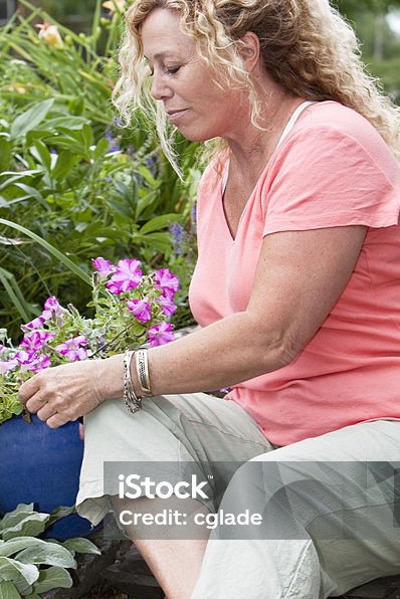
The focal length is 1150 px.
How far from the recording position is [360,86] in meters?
2.06

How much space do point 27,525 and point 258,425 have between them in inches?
17.7

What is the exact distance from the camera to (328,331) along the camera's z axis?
192 cm

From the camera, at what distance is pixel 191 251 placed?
3.14m

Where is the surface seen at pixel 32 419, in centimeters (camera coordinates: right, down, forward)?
(-30, 22, 207)

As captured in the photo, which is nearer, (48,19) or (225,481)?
(225,481)

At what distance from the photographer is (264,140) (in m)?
2.05

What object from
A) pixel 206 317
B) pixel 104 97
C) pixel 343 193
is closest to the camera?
pixel 343 193

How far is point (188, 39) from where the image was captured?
6.45 ft

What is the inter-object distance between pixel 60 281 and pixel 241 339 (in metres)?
1.10

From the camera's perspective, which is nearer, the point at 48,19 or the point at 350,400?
the point at 350,400

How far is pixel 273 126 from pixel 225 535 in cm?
75

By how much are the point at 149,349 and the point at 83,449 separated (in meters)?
0.27

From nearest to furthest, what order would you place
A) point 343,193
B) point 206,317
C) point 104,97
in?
1. point 343,193
2. point 206,317
3. point 104,97

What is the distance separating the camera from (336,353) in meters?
1.91

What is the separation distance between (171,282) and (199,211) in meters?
0.15

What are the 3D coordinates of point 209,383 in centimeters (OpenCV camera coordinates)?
(2, 14, 186)

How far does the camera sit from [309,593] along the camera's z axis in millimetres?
1658

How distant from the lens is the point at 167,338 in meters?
2.21

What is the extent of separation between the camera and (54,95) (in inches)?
140

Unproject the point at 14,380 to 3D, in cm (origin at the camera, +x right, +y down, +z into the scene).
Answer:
(-34, 15, 210)

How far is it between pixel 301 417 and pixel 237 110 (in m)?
0.54
